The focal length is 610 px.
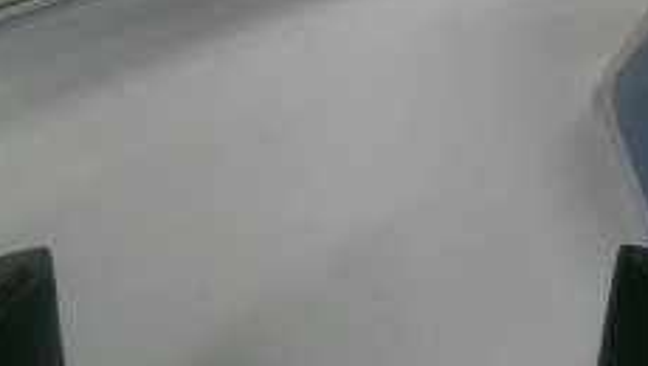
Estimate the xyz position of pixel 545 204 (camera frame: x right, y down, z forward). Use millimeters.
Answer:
(64, 7, 185)

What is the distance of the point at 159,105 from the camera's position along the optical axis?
178mm

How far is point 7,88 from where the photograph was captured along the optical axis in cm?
17.3

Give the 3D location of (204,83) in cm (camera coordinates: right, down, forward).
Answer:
(-3.6, -3.0, 18.5)

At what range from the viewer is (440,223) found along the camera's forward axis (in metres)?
0.17

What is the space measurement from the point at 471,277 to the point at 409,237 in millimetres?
19

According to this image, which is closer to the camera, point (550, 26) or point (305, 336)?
point (305, 336)

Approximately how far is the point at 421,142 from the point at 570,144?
4.9cm

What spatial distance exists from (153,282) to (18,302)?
0.07 m

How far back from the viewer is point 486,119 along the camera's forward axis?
0.20 metres

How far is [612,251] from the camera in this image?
0.592ft

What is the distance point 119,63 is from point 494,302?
12.8 centimetres

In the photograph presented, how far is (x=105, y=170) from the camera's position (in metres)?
0.16

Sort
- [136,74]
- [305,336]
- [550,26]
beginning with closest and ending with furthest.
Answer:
1. [305,336]
2. [136,74]
3. [550,26]

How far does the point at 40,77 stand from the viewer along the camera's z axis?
0.18 metres

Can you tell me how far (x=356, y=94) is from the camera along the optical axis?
193mm

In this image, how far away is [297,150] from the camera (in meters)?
0.18

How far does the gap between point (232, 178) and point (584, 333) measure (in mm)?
103

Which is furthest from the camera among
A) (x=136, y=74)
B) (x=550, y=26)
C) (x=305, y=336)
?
(x=550, y=26)

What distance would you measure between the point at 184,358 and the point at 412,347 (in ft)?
0.18

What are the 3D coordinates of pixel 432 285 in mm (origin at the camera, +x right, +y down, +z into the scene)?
(28, 27, 163)

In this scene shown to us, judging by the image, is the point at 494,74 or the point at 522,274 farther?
the point at 494,74
